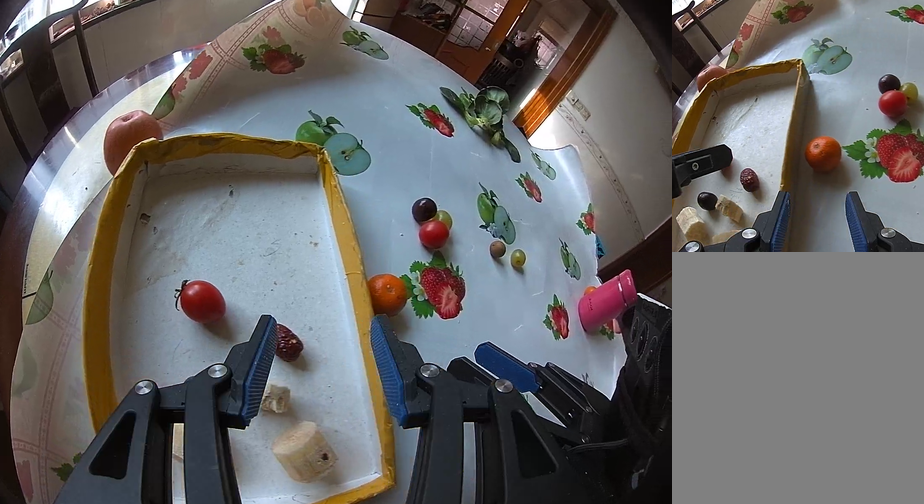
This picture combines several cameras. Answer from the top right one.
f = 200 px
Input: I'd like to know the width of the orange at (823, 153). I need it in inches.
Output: Approx. 1.4 inches.
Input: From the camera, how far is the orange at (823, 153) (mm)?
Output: Approx. 181 millimeters.
